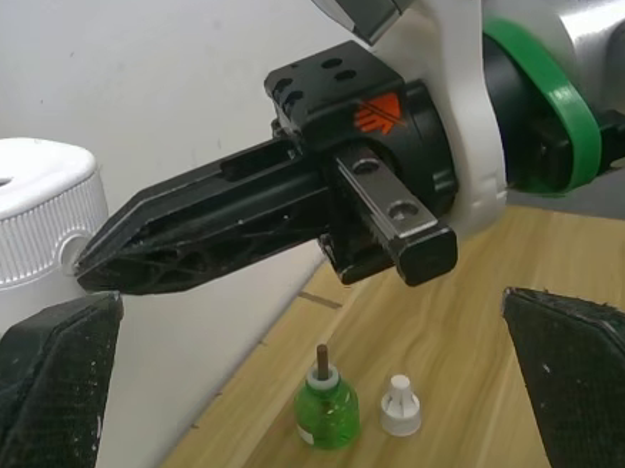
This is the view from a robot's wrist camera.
Would you say pixel x=37, y=455 sits under 1 in away from the camera?
Answer: no
The small green liquid bottle seen at x=326, y=411 is how far from the camera in inches?
Answer: 15
Which object has the greater depth, the white cap seen at x=400, y=405 or pixel x=530, y=126?
Answer: white cap seen at x=400, y=405
Is pixel x=404, y=418 at less than 30 in from the camera?
Answer: yes
Using depth, how far is the white cap seen at x=400, y=405 from the small green liquid bottle seen at x=326, y=411 in inches?
Answer: 2
How far is pixel x=100, y=373 from where the picture was taken in inches?
Answer: 3
